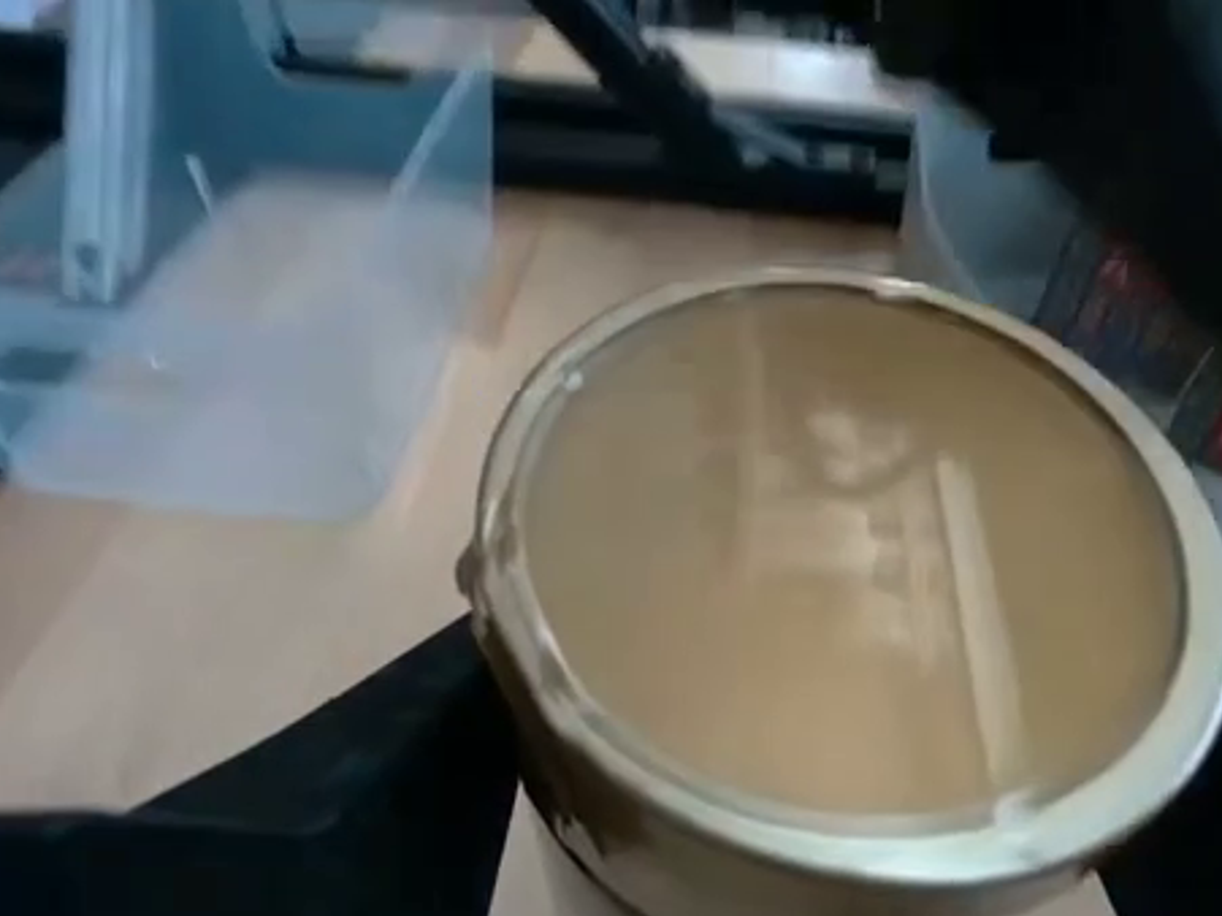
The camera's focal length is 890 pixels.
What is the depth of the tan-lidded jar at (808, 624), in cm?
7.2
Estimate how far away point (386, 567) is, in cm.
26.3
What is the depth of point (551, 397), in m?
0.078
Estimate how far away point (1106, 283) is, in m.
0.306
